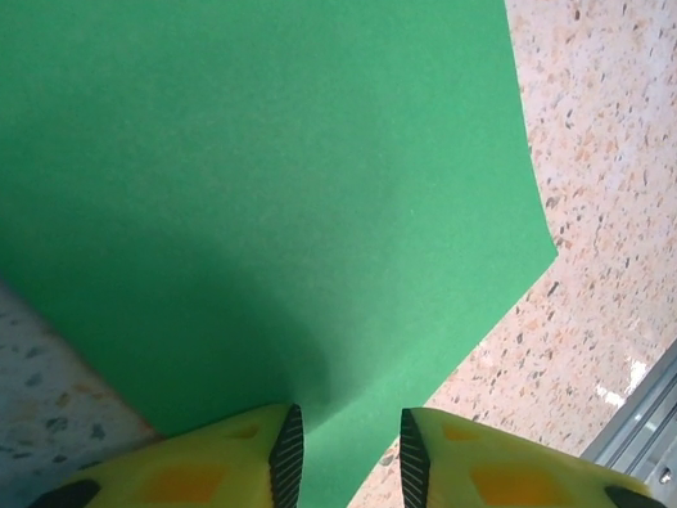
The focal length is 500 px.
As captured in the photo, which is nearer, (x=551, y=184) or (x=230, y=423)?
(x=230, y=423)

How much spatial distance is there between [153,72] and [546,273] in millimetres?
115

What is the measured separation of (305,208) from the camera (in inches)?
3.19

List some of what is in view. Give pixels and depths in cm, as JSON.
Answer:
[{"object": "paper", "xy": [252, 171], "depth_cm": 7.3}, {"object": "aluminium rail", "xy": [654, 399], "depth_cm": 24.8}]

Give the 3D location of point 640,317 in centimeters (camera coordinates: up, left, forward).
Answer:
(-2.5, -12.1, 19.8)

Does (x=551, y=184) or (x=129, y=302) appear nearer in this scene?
(x=129, y=302)

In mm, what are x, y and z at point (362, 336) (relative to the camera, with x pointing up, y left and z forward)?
(-16, -5, 99)

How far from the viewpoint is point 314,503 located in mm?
107

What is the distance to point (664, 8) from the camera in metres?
0.136

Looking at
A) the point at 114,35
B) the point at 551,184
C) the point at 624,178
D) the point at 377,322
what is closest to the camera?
the point at 114,35

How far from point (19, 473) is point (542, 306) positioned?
0.128m

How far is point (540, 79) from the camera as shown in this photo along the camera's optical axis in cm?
11.0

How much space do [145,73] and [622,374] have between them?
21.6cm

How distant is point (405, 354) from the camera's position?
11.0cm

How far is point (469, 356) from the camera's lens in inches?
4.99

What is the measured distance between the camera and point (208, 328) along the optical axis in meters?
0.077

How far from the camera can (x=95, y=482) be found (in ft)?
0.206
